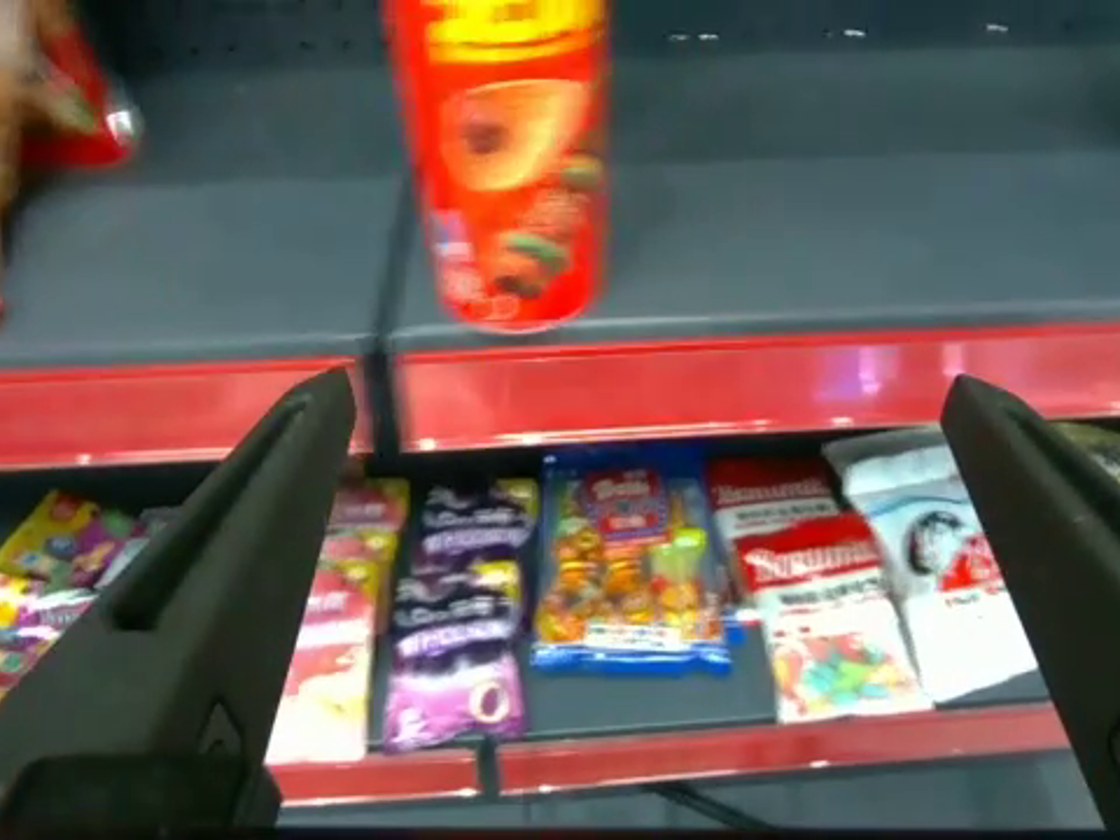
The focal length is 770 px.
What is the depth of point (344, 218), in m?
0.36
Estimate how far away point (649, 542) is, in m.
0.67
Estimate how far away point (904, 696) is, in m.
0.61
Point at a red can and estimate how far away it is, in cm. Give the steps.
Position in the image: (505, 162)
Edge pixels: (416, 166), (603, 166)
Apparent span = 603 - 416 = 187 px
True span ≈ 6.4 cm
Distance from the camera = focal length * true span / apparent span = 770 * 6.4 / 187 = 26.4 cm
